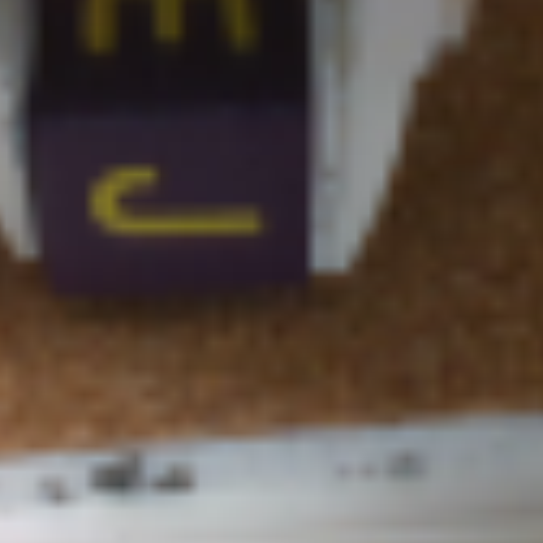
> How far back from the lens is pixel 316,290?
0.191 m.
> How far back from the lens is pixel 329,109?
0.180 m.
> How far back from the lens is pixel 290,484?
0.184 m.
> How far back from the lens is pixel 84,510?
0.181 m.
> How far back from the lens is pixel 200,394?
0.178 m.
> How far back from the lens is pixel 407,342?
0.185 m.
